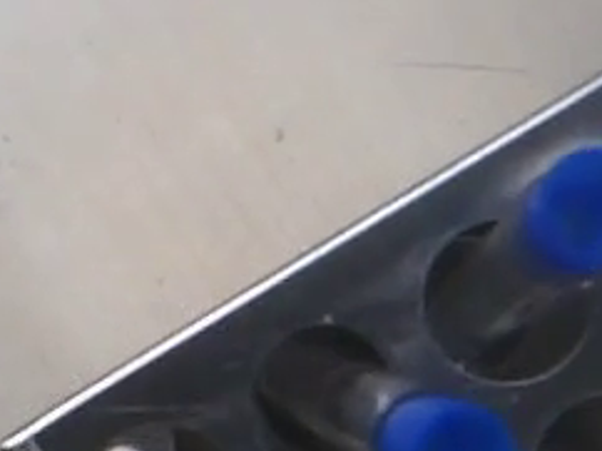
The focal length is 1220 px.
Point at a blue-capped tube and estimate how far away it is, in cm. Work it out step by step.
Pixel: (588, 215)
Edge pixels: (510, 213), (573, 290)
Span in the image = √((573 - 510)² + (290 - 213)²) = 99 px
Actual span ≈ 1.1 cm
Distance from the camera = focal length × actual span / span in the image = 1220 × 1.1 / 99 = 13.6 cm
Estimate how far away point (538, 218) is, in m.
0.13
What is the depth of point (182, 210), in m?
0.25
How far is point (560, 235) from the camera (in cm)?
12.8
